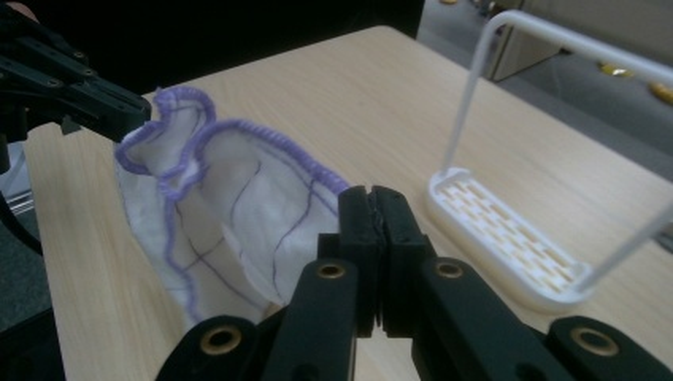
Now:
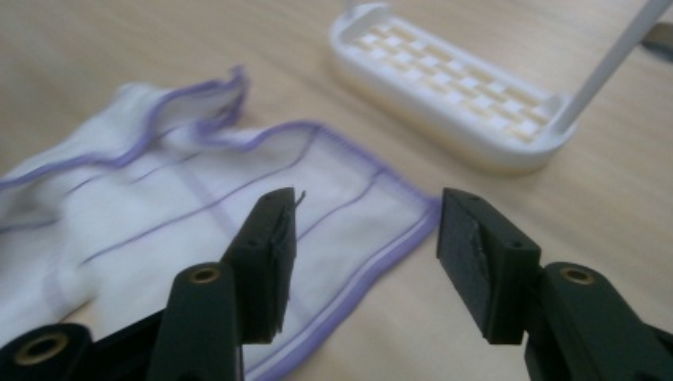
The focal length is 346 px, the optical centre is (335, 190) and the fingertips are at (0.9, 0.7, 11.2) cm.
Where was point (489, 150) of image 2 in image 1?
[529, 291]
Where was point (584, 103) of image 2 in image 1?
[602, 274]
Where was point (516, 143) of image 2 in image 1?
[548, 291]
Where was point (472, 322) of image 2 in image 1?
out of view
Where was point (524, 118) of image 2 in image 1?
[556, 273]
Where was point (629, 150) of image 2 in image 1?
[635, 316]
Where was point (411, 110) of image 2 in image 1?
[477, 249]
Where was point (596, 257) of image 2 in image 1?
out of view
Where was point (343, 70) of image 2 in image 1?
[432, 209]
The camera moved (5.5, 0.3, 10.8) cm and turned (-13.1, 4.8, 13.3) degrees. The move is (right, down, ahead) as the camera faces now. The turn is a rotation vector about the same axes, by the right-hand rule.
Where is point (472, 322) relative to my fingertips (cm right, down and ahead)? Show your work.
Match in image 1: out of view, so can't triangulate
Depth ≈ 16.7 cm
Right of the camera = (x − centre x) × depth ÷ focal length = (472 − 335) × 16.7 ÷ 346 = 6.6 cm
Down from the camera = (y − centre y) × depth ÷ focal length = (322 − 190) × 16.7 ÷ 346 = 6.4 cm
From the fingertips = (right, down, depth) − fingertips = (6.6, 6.4, 16.7) − (0.9, 0.7, 11.2) = (5.7, 5.7, 5.5) cm
Between the fingers? no
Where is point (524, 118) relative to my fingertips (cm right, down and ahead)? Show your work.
Match in image 1: (556, 273)
Lens distortion: small
With the camera's turn undone = (556, 273) rotated by (13.1, -4.8, -13.3) degrees = (518, 145)
Parallax in y = 145 − 118 = 27 px
Pixels from centre = 145 − 190 = -45 px
Depth = (focal length × move down − pixels from centre × move ahead) ÷ parallax = (346 × 0.3 − (-45) × 10.8) ÷ 27 = (103.8 − (-486)) ÷ 27 = 589.8 ÷ 27 = 21.8 cm
Right of the camera = (x − centre x) × depth ÷ focal length = (524 − 335) × 21.8 ÷ 346 = 11.9 cm
Down from the camera = (y − centre y) × depth ÷ focal length = (118 − 190) × 21.8 ÷ 346 = -4.5 cm
From the fingertips = (right, down, depth) − fingertips = (11.9, -4.5, 21.8) − (0.9, 0.7, 11.2) = (11.0, -5.2, 10.6) cm
Between the fingers? no
